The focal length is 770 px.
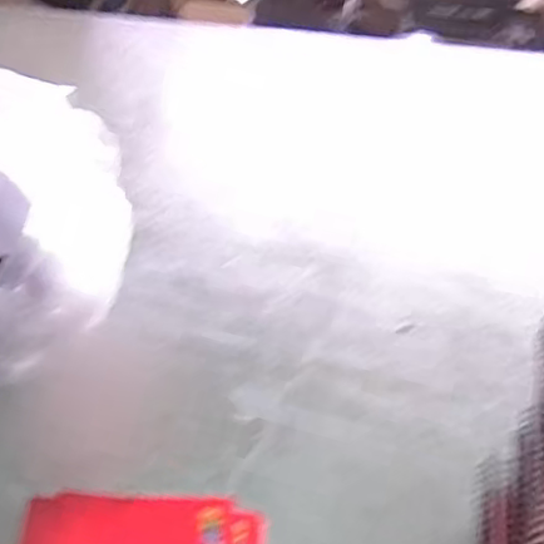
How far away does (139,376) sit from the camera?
595mm

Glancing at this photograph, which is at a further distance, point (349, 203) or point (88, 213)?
point (349, 203)

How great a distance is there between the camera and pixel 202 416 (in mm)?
580

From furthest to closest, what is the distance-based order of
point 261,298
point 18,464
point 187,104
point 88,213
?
point 187,104, point 261,298, point 88,213, point 18,464

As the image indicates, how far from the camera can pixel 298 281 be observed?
708mm

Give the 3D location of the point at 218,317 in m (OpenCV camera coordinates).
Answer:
(-0.046, 0.038, 0.656)

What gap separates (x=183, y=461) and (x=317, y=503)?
0.311 ft

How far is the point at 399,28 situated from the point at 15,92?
2.221m

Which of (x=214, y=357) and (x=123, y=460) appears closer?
(x=123, y=460)

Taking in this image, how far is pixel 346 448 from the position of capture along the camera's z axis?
1.902 ft

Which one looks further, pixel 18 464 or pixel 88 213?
pixel 88 213

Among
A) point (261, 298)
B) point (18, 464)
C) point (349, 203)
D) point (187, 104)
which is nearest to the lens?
point (18, 464)

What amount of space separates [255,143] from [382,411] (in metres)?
0.469

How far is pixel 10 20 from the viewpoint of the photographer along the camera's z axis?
46.92 inches

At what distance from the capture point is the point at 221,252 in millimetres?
724

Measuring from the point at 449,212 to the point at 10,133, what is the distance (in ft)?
1.675

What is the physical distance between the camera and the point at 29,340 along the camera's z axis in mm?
569

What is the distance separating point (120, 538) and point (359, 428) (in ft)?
0.654

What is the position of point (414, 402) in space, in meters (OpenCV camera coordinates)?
(0.107, 0.099, 0.620)

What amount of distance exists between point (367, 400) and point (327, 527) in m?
0.118

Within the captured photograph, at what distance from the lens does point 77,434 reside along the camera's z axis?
55.3cm

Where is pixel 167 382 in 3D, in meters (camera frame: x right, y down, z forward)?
(-0.081, 0.084, 0.596)

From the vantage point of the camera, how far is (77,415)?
56.3 centimetres
